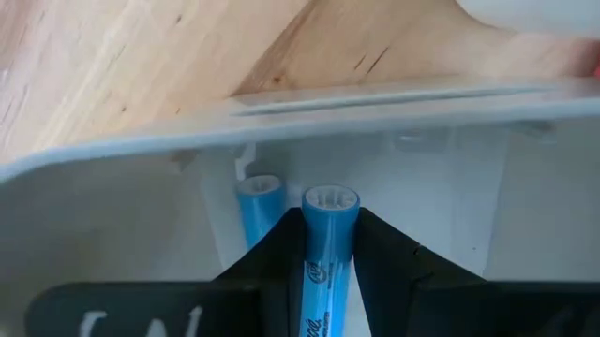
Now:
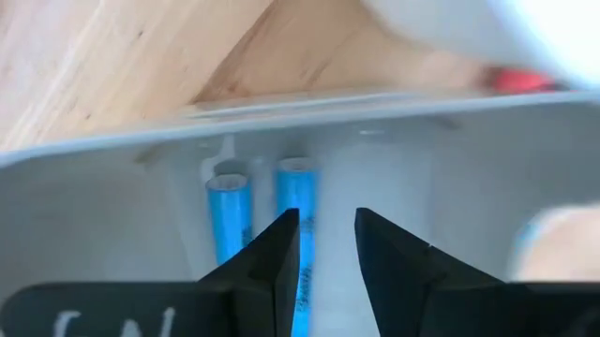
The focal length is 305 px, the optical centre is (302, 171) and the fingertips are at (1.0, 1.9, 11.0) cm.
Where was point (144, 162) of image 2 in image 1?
[178, 161]
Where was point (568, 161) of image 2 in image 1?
out of view
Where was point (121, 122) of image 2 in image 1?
[155, 116]
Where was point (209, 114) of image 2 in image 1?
[249, 109]
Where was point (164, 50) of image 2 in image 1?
[204, 35]
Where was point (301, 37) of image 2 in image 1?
[359, 20]
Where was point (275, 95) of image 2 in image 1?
[324, 89]
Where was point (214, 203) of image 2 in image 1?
[247, 208]
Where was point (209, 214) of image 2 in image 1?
[241, 219]
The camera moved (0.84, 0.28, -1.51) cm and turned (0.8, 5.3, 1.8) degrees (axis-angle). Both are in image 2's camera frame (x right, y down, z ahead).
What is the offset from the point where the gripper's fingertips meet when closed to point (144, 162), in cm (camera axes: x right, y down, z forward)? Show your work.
In image 1: (178, 161)
Lens distortion: small
Corrected for the turn = (178, 161) rotated by (-0.8, -5.3, -1.8) degrees = (144, 169)
Shift in y = 169 - 162 = 7 px, too small to triangulate
Depth by eye ≈ 13.4 cm
Right of the camera = (x - centre x) * depth / focal length = (144 - 302) * 13.4 / 305 = -6.9 cm
Down from the camera = (y - centre y) * depth / focal length = (162 - 171) * 13.4 / 305 = -0.4 cm
From the fingertips = (right, down, depth) - fingertips = (-6.9, -0.4, 13.4) - (1.0, 1.9, 11.0) = (-7.9, -2.3, 2.4) cm
Would the fingertips close on that exact spot? no
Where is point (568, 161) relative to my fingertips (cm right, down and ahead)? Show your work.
In image 1: out of view, so can't triangulate
Depth by eye ≈ 15.0 cm
Right of the camera ≈ 13.3 cm
Down from the camera ≈ -0.5 cm
From the fingertips = (right, down, depth) - fingertips = (13.3, -0.5, 15.0) - (1.0, 1.9, 11.0) = (12.3, -2.4, 4.0) cm
Would the fingertips close on that exact spot? no
